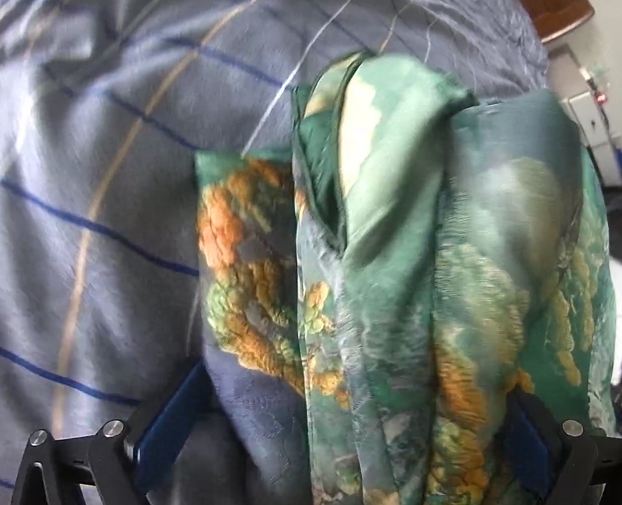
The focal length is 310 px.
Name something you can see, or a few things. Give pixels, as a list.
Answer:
- blue-grey checked sheet (65,190)

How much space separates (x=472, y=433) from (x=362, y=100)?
113mm

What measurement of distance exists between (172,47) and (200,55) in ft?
0.043

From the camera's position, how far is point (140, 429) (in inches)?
2.46

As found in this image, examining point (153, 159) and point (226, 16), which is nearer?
point (153, 159)

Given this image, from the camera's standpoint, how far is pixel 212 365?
0.306ft

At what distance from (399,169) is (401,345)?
49 mm

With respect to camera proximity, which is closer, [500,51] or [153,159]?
[153,159]

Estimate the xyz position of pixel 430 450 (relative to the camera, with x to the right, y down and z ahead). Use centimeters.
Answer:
(3.4, 5.9, 7.4)

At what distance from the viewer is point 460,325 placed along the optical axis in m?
0.076

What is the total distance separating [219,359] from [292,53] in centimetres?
13.8

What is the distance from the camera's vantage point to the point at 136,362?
0.077 metres

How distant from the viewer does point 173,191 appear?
0.095 metres

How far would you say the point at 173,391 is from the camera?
0.079 meters

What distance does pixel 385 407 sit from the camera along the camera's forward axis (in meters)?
0.074

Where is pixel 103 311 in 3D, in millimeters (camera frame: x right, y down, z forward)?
(-58, 15, 71)

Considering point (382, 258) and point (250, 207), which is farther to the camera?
point (250, 207)

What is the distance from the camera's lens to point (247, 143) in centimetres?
11.0
